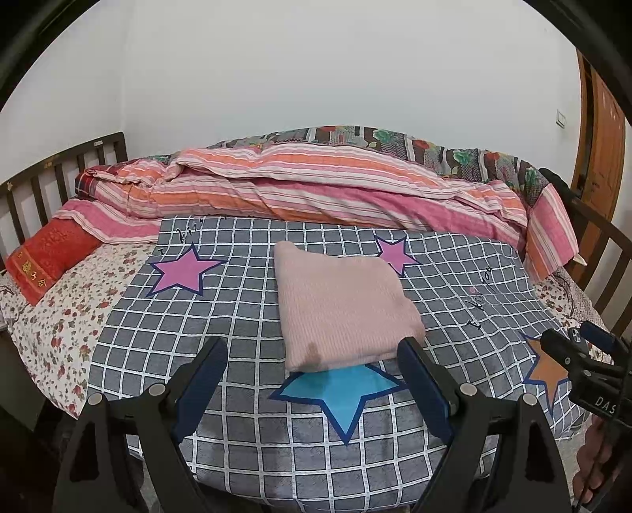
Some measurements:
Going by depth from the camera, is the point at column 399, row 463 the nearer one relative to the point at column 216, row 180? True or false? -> true
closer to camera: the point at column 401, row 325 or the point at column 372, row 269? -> the point at column 401, row 325
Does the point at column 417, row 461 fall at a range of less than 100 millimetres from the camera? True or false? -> false
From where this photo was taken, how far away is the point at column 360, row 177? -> roughly 556 millimetres
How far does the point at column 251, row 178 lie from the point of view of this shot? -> roughly 582 millimetres
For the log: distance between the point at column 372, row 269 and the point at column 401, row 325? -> roughly 149 millimetres
